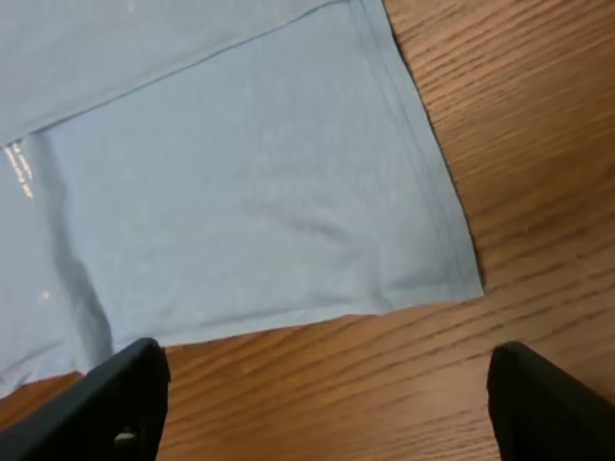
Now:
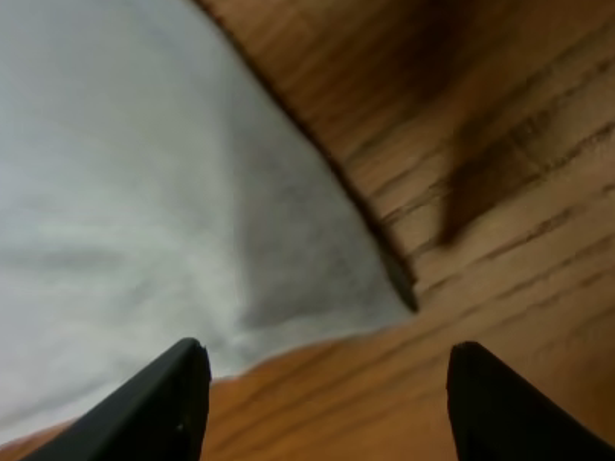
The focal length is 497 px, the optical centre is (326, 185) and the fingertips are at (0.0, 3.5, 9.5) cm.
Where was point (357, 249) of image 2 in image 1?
[465, 258]
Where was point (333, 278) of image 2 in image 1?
[451, 268]
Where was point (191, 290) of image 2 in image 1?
[375, 262]
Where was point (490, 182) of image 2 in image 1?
[528, 242]
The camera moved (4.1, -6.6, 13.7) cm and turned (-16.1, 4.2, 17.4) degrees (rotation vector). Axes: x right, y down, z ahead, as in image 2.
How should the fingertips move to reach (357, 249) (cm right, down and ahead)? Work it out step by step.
Match in image 1: (465, 258)
Lens distortion: small
Corrected for the turn = (465, 258) rotated by (16.1, -4.2, -17.4) degrees = (422, 80)
Shift in y = 80 - 249 = -169 px
Pixels from centre = 80 - 185 = -105 px
Depth = (focal length · move down - pixels from centre · move ahead) / shift = (497 · (-6.6) - (-105) · 13.7) / (-169) = (-3280.2 - (-1438.5)) / (-169) = -1841.7 / (-169) = 10.9 cm
Right of the camera = (x - centre x) · depth / focal length = (357 - 326) · 10.9 / 497 = 0.7 cm
Down from the camera = (y - centre y) · depth / focal length = (249 - 185) · 10.9 / 497 = 1.4 cm
From the fingertips = (right, down, depth) - fingertips = (0.7, 1.4, 10.9) - (0.0, 3.5, 9.5) = (0.7, -2.1, 1.4) cm
Between the fingers? no
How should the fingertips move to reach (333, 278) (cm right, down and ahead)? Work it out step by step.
Match in image 1: (451, 268)
Lens distortion: small
Corrected for the turn = (451, 268) rotated by (16.1, -4.2, -17.4) degrees = (411, 94)
Shift in y = 94 - 278 = -184 px
Pixels from centre = 94 - 185 = -91 px
Depth = (focal length · move down - pixels from centre · move ahead) / shift = (497 · (-6.6) - (-91) · 13.7) / (-184) = (-3280.2 - (-1246.7)) / (-184) = -2033.5 / (-184) = 11.1 cm
Right of the camera = (x - centre x) · depth / focal length = (333 - 326) · 11.1 / 497 = 0.2 cm
Down from the camera = (y - centre y) · depth / focal length = (278 - 185) · 11.1 / 497 = 2.1 cm
From the fingertips = (right, down, depth) - fingertips = (0.2, 2.1, 11.1) - (0.0, 3.5, 9.5) = (0.2, -1.4, 1.6) cm
Between the fingers? no
